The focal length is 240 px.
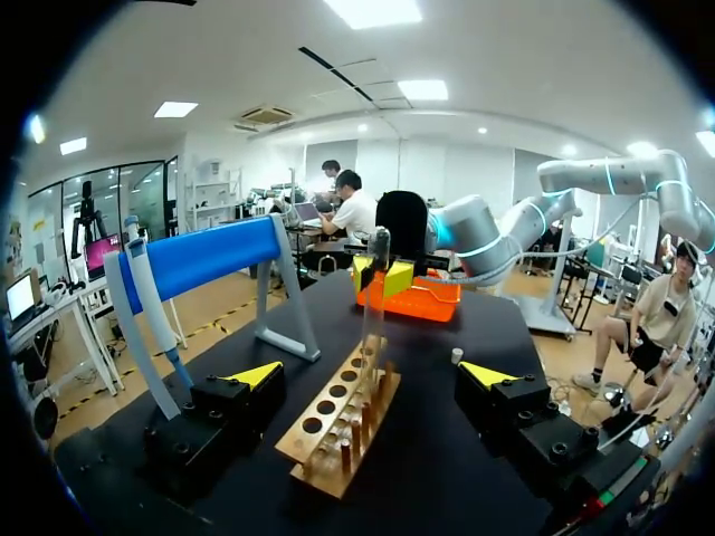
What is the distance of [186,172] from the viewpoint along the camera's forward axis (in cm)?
317.0

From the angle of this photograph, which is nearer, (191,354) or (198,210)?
(191,354)

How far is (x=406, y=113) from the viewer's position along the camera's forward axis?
311.2 cm

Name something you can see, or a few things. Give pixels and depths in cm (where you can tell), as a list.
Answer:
- tube [375, 302]
- pipette [145, 295]
- rack [341, 422]
- blue stand [212, 258]: 26.2 cm

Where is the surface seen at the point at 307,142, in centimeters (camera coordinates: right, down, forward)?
(-160.9, -361.6, 535.8)

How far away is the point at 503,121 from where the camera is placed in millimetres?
2590

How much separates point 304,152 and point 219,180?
2862 millimetres

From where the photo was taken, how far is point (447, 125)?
3.512 meters

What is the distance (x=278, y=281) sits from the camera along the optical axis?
2845mm

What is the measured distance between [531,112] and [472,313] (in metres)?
3.510

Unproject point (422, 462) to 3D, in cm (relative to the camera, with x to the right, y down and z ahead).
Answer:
(7.0, 23.9, 23.6)

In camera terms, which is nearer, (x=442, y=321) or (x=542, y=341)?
(x=442, y=321)

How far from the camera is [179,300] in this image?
214.0 cm

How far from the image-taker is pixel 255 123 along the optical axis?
11.260ft

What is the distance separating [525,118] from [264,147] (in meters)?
5.554

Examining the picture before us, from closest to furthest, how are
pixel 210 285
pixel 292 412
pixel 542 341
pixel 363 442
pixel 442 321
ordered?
pixel 363 442 → pixel 292 412 → pixel 442 321 → pixel 542 341 → pixel 210 285

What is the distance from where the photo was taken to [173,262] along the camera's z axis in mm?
209

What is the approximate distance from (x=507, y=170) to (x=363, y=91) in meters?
3.467
